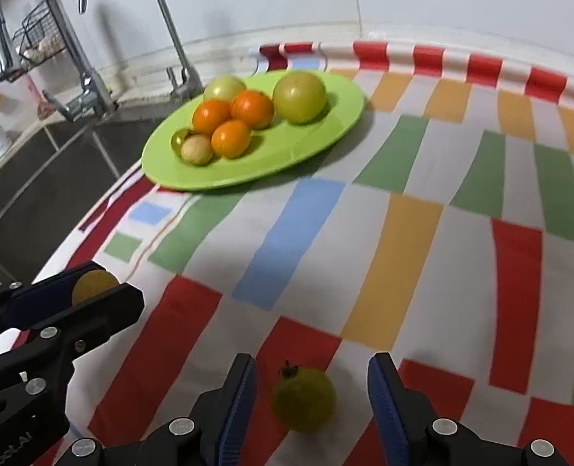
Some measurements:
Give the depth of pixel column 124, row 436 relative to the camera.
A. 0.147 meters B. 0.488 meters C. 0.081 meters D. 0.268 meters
A
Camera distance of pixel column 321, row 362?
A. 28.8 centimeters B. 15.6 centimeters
B
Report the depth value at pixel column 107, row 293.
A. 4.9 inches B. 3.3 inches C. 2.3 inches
A
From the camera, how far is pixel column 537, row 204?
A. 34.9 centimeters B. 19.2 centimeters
B
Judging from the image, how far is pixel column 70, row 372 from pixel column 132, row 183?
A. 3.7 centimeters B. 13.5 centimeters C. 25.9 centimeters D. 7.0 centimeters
C
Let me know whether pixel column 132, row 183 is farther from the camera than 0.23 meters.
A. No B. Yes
B
